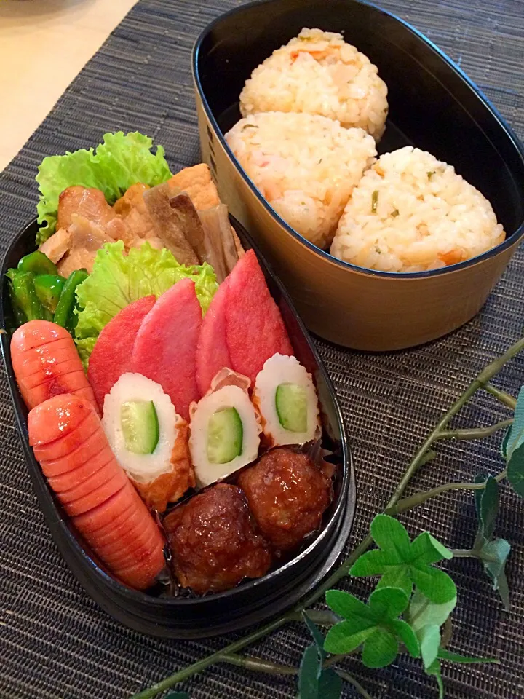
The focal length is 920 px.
gripper opening for the glazed meatball at column 216, row 540	1.2 inches
the fish cake roll at column 223, row 429 grip opening	0.9 inches
nearest to cam (the rice ball at column 414, row 217|the red sausage at column 96, row 488)	The red sausage
width (the rice ball at column 414, row 217)	2.4 inches
